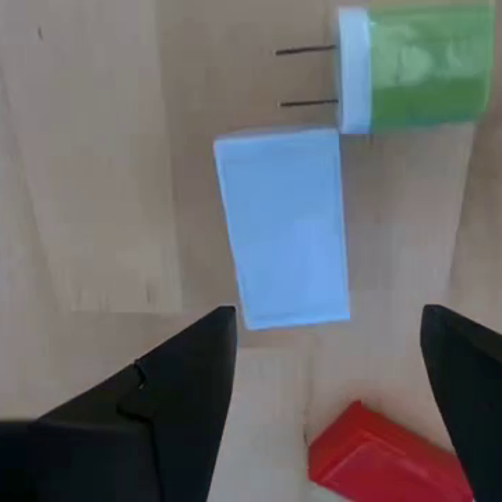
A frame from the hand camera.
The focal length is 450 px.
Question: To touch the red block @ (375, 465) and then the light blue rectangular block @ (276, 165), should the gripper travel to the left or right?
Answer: Left.

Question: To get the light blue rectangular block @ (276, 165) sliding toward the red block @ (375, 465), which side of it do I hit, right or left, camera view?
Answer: Left.

